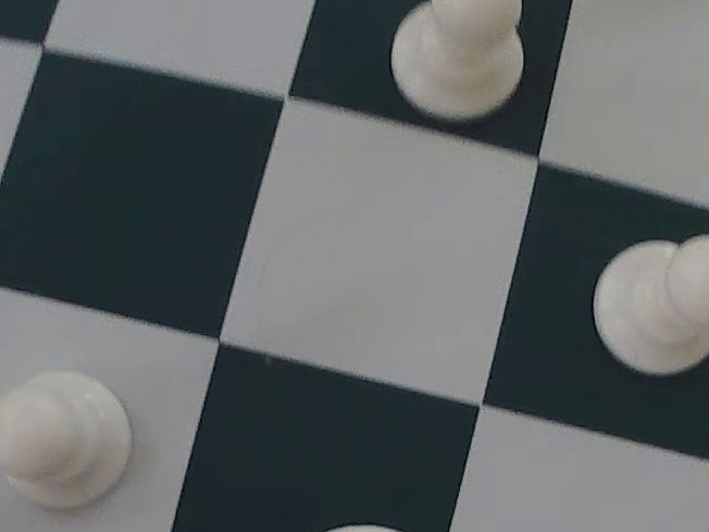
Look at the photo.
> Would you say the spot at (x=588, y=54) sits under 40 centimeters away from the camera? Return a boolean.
True
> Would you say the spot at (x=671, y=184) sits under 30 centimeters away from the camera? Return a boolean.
True
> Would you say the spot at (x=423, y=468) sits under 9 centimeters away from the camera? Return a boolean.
False
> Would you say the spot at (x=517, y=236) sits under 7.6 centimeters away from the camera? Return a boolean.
False
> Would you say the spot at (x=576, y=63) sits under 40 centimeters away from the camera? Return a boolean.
True
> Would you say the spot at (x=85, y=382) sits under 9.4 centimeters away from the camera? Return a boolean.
False
